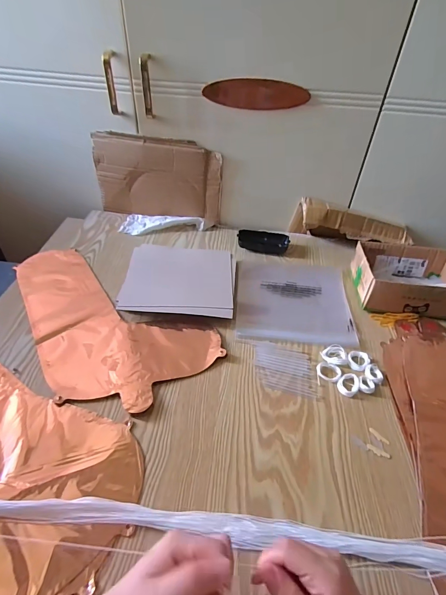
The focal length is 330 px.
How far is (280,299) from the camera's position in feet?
2.02

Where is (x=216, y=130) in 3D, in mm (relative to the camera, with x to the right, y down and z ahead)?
(-14, -334, 665)

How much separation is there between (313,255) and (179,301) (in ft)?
1.06

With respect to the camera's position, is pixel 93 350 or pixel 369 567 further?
pixel 93 350

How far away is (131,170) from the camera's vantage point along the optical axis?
741mm

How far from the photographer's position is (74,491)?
0.36 meters

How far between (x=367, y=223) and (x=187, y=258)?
0.40m

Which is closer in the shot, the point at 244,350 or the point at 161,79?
the point at 244,350

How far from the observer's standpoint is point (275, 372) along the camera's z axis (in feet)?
1.63

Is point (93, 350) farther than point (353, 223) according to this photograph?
No

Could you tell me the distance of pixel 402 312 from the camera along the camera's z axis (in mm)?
586

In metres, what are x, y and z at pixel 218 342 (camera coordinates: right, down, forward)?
(-0.007, 0.071, 0.527)

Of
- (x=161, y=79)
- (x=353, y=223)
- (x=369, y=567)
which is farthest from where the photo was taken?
(x=353, y=223)

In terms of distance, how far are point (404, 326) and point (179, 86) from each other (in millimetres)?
600

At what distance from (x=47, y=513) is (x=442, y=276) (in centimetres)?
73.6

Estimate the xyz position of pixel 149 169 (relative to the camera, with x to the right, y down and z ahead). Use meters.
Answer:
(-0.162, -0.282, 0.731)

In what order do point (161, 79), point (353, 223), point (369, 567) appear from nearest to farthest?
point (369, 567) → point (161, 79) → point (353, 223)

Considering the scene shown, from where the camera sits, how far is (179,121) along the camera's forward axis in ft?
2.15

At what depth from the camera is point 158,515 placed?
13.80 inches

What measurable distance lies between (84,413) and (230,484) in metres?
0.21

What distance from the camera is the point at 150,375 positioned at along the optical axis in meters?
0.48

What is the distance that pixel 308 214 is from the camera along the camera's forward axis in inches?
28.09

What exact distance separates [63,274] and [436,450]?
0.66 meters
